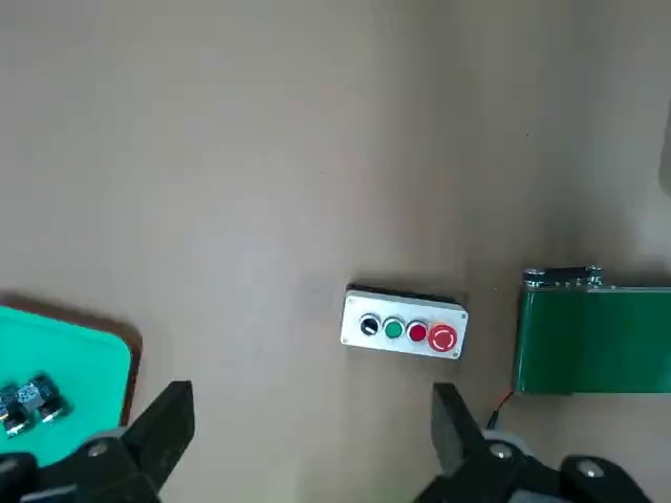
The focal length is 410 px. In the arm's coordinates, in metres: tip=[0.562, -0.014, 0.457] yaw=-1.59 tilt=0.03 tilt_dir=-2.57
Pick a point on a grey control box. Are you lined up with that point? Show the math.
Grey control box: pixel (405, 323)
Going straight down, the gripper lands at: (331, 243)
Gap right in the picture ≈ 0.102 m
Gap up in the picture ≈ -0.102 m
Picture right, in the arm's axes = (cos(yaw), sin(yaw)) = (cos(-1.59), sin(-1.59)) = (-0.019, -1.000)
Picture up, in the arm's axes = (-sin(yaw), cos(yaw)) = (1.000, -0.019)
Move = gap right · picture right + gap up · picture up = 0.102 · (-0.019, -1.000) + (-0.102) · (1.000, -0.019) = (-0.104, -0.100) m
Target = tip + move = (0.562, -0.014) + (-0.104, -0.100) = (0.458, -0.114) m
Distance to move = √((-0.104)² + (-0.100)²) = 0.144 m
Lined up (within 0.02 m)? 0.144 ≥ 0.02, so no
